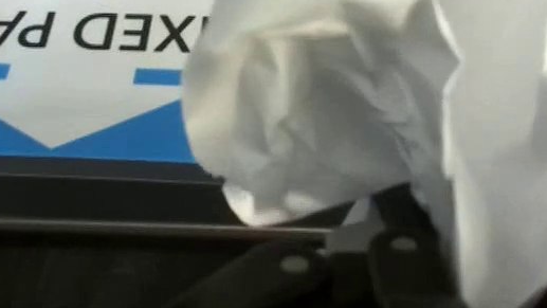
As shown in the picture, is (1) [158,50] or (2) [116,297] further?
(2) [116,297]

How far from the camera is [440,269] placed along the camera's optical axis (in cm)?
12.2

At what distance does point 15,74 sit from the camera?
0.903 ft

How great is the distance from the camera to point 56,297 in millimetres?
616

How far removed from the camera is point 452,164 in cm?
12.2

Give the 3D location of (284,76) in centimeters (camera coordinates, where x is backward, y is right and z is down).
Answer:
(-13.6, 0.2, -1.4)

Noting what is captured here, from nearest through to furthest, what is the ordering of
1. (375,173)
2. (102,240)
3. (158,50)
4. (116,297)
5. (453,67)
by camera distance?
1. (453,67)
2. (375,173)
3. (102,240)
4. (158,50)
5. (116,297)

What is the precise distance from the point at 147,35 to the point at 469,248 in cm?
18.8

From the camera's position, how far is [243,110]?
14.3cm

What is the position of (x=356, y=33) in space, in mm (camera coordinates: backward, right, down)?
(-127, 14, -20)

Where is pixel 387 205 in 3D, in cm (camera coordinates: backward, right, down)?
(-14.4, 2.1, 0.9)

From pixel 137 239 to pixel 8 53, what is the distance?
8.8 centimetres

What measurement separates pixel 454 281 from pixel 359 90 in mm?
35

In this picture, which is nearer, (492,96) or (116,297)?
(492,96)

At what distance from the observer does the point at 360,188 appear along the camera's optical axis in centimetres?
15.0

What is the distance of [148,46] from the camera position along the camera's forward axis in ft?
0.923

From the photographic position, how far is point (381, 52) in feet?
0.420

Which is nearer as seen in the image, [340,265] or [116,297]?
[340,265]

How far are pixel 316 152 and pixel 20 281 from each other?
1.629 ft

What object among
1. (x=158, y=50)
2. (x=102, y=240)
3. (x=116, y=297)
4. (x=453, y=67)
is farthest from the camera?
(x=116, y=297)

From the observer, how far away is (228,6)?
135mm

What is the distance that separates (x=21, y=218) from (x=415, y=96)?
160 millimetres

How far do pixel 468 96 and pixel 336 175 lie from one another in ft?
0.108
